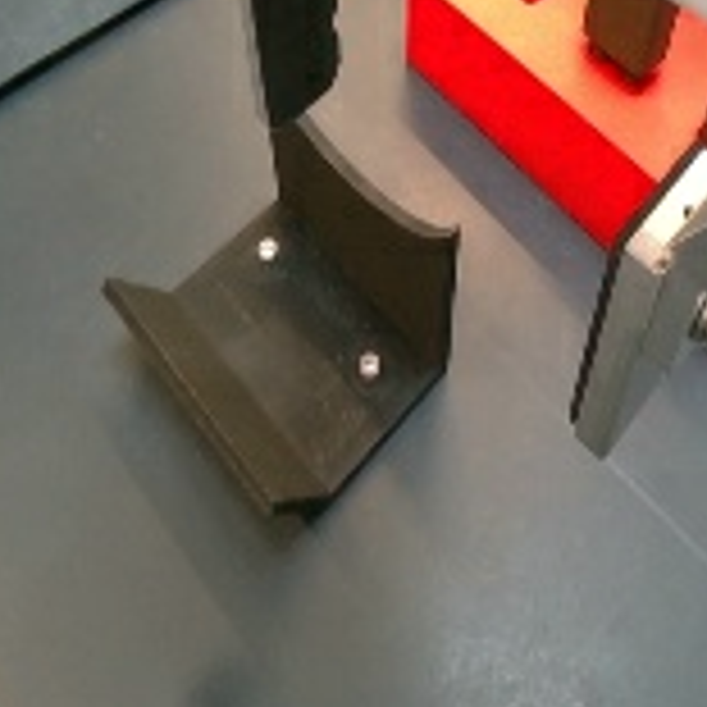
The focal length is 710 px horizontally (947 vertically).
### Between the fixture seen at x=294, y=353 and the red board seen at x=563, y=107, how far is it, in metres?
0.16

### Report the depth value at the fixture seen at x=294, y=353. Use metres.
0.34

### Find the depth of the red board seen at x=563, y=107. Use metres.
0.35

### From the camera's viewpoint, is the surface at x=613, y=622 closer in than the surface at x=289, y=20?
No.

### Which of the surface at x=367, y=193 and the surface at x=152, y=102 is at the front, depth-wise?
surface at x=367, y=193

